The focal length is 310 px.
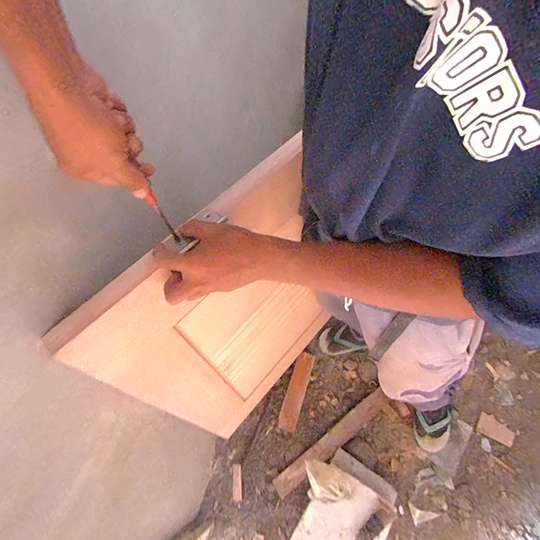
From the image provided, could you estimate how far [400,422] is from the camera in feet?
3.484

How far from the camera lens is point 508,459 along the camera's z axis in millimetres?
957

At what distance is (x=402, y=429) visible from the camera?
105.1 cm

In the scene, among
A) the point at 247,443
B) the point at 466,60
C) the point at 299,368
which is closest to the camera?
the point at 466,60

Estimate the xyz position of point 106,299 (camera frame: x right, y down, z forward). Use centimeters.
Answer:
(-19.7, 3.6, 37.1)

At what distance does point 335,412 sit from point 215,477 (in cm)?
44.8

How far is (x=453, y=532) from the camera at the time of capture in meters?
0.865

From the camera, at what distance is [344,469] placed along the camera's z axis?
927 millimetres

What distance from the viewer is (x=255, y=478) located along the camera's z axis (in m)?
1.005

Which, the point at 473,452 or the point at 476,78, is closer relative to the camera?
the point at 476,78

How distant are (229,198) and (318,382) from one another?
2.896 feet

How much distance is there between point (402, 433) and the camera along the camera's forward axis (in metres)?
1.046

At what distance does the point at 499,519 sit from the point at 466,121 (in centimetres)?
117.5

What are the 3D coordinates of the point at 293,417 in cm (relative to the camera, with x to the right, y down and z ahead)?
(8.1, 51.2, 107.0)

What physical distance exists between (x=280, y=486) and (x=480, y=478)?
2.013 feet

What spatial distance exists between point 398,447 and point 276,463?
1.343 ft

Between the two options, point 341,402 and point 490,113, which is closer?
point 490,113

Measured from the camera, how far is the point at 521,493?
0.894 metres

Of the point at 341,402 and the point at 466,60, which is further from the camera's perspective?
the point at 341,402

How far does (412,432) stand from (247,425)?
1.848ft

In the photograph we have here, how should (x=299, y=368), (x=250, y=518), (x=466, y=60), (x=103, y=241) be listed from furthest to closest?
(x=299, y=368)
(x=250, y=518)
(x=103, y=241)
(x=466, y=60)

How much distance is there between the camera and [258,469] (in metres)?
1.016

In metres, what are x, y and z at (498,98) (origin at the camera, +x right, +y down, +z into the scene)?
(0.118, -0.089, 0.159)
